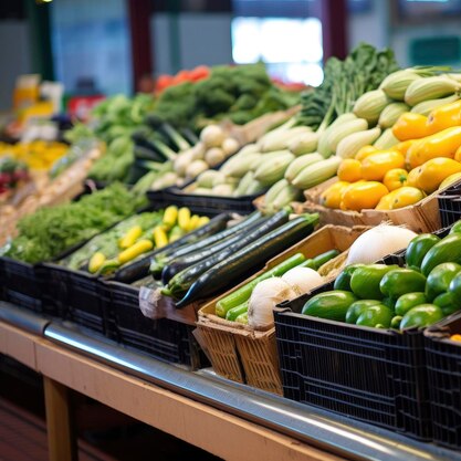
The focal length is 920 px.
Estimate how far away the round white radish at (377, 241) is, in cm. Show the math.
Edge pixels: (345, 264), (416, 233)
Real span ≈ 24.0 cm
Apparent span = √((416 - 345)² + (264 - 233)²) = 77 px
Depth = focal length · real span / apparent span = 920 · 24.0 / 77 = 286.8 cm
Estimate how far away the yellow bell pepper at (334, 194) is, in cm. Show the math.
Edge pixels: (340, 181), (327, 207)
Real span ≈ 11.5 cm
Apparent span = √((340 - 327)² + (207 - 181)²) = 29 px
Depth = focal length · real span / apparent span = 920 · 11.5 / 29 = 364.8 cm
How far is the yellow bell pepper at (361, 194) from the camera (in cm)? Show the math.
Edge pixels: (343, 195), (388, 193)
Real span ≈ 16.9 cm
Apparent span = √((388 - 343)² + (195 - 193)²) = 45 px
Depth = focal length · real span / apparent span = 920 · 16.9 / 45 = 345.5 cm
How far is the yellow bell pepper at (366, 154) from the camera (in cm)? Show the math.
Edge pixels: (354, 159), (376, 147)
Real span ≈ 10.1 cm
Apparent span = √((376 - 354)² + (159 - 147)²) = 25 px
Depth = focal length · real span / apparent span = 920 · 10.1 / 25 = 371.7 cm
